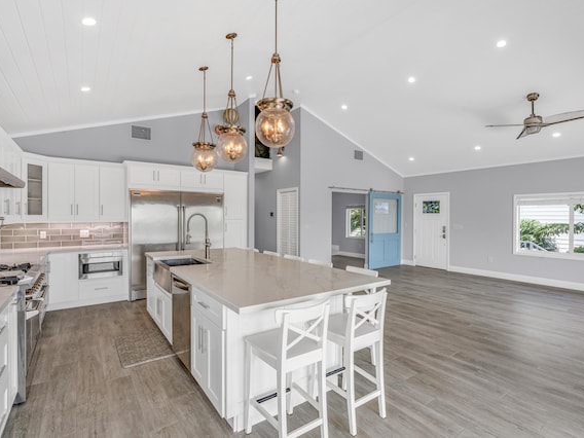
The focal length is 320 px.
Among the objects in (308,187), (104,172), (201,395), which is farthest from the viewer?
(308,187)

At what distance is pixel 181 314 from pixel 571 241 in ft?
24.7

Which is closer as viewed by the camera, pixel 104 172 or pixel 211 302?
pixel 211 302

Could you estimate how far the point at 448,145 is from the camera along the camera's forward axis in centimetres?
697

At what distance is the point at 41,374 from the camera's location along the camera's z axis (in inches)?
110

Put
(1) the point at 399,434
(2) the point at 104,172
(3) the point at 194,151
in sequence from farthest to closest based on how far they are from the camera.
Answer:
(2) the point at 104,172, (3) the point at 194,151, (1) the point at 399,434

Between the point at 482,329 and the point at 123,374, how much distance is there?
13.4ft

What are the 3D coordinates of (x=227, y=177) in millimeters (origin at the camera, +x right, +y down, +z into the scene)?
(-1257, -815, 6225)

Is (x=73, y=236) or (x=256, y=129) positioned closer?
(x=256, y=129)

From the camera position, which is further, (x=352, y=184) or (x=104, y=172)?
(x=352, y=184)

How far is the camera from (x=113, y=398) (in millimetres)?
2463

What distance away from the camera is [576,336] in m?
3.83

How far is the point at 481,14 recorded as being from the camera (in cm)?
370

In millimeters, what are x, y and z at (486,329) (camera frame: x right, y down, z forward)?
(2471, 1401, 4037)

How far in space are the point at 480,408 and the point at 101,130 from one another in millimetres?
6365

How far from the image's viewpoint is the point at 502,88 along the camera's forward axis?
4809 mm

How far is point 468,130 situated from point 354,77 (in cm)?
254

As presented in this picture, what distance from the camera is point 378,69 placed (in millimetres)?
5160

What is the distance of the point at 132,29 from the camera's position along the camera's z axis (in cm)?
263

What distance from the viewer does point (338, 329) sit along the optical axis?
2.23m

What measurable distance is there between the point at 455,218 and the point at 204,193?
6.20 m

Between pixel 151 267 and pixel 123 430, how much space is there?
2.06 meters

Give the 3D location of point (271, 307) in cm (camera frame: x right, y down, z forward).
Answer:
(-13, 57, 204)
